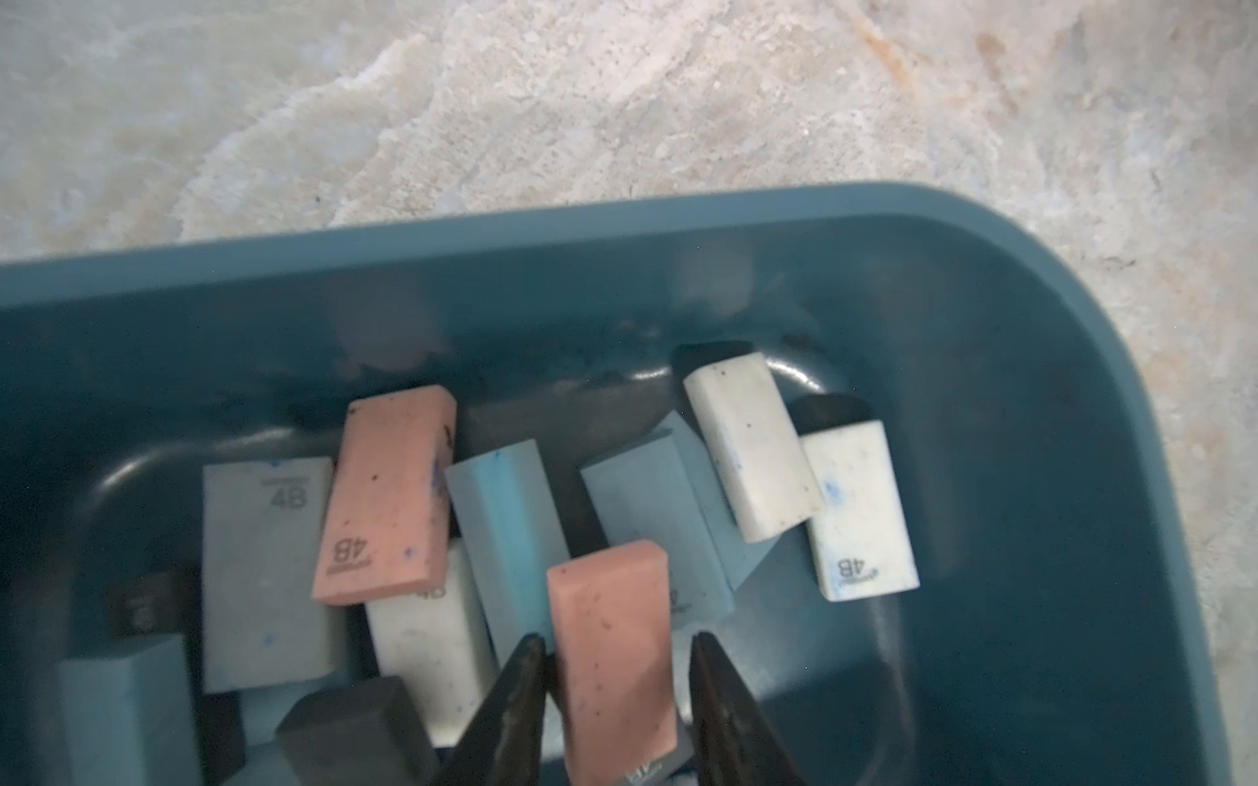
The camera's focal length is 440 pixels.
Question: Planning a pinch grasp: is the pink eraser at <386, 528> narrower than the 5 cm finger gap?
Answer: yes

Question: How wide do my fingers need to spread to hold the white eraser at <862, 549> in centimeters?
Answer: 2.5

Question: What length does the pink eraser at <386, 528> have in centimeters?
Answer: 4.4

